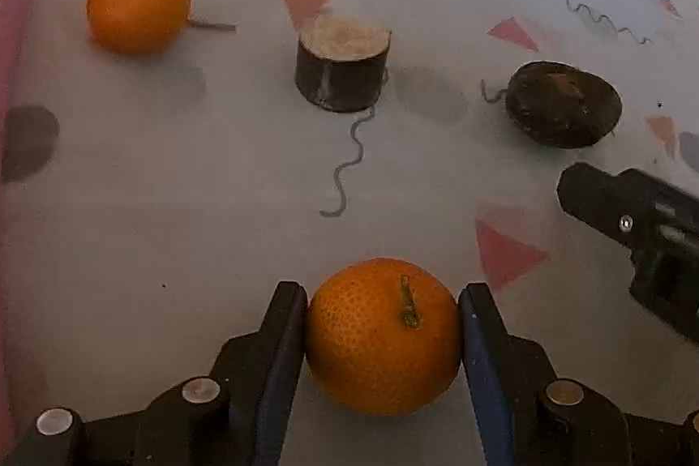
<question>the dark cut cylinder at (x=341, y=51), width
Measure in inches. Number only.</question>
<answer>1.2</answer>
